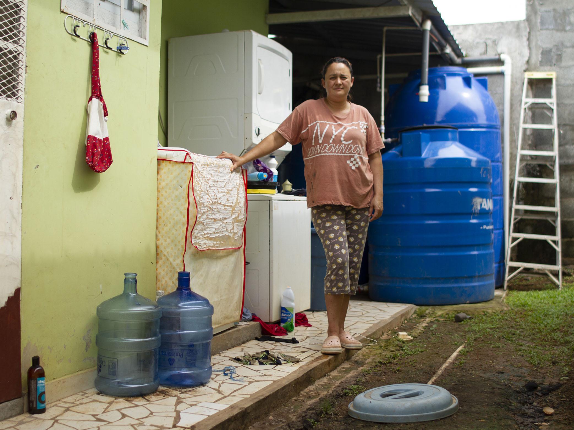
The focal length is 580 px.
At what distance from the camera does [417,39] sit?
7554 mm

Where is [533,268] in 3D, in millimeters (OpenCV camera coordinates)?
(3173, 695, 7548)

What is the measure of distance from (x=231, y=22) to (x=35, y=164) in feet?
11.7

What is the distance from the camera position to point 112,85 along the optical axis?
3.05 m

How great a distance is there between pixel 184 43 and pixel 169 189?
1978 mm

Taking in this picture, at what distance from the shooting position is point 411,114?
23.0 feet

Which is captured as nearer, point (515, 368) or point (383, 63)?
point (515, 368)

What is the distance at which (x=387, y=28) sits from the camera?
682 centimetres

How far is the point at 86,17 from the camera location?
288 centimetres

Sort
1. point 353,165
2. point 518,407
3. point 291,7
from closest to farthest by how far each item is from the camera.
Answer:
point 518,407
point 353,165
point 291,7

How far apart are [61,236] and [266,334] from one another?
1.96m

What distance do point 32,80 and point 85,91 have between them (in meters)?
0.31

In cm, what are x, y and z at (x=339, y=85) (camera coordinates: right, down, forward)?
(34, -83, 373)

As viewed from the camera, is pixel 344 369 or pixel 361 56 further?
pixel 361 56

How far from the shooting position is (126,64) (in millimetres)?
3152

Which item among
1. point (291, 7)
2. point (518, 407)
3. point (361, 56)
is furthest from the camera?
point (361, 56)

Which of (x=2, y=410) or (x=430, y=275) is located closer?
(x=2, y=410)

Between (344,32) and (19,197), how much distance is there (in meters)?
5.83

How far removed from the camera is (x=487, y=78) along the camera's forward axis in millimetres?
7955

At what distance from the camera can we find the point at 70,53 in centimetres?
278

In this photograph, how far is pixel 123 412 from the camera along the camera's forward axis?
2.62 m

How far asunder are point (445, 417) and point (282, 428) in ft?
2.61

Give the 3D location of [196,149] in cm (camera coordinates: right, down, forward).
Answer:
(-77, -55, 491)
